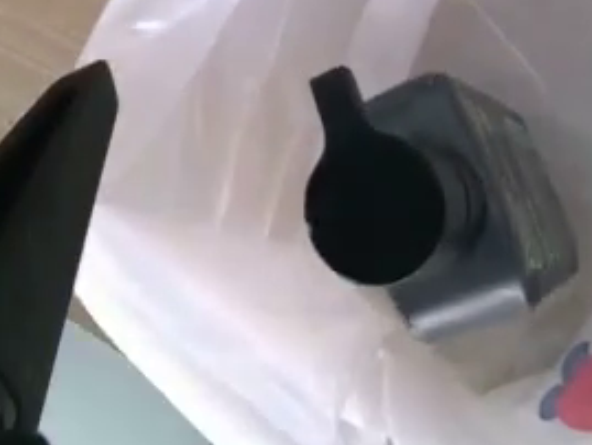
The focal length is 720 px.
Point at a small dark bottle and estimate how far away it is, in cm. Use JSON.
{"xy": [434, 212], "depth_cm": 13.6}
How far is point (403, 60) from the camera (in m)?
0.265
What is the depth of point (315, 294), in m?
0.248
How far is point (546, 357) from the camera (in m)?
0.243
